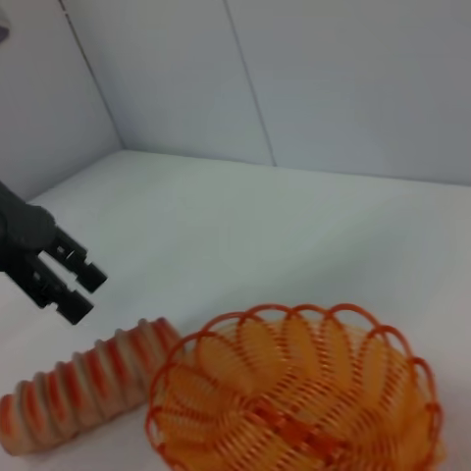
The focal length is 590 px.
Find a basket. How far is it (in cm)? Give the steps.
Location: (302, 390)
Opposite edges: (151, 387), (435, 387)
Apparent span = 435 - 151 = 284 px
True span: about 17.4 cm
Depth = focal length * true span / apparent span = 590 * 17.4 / 284 = 36.1 cm
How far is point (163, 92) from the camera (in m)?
0.81
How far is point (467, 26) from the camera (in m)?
0.44
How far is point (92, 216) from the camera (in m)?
0.79
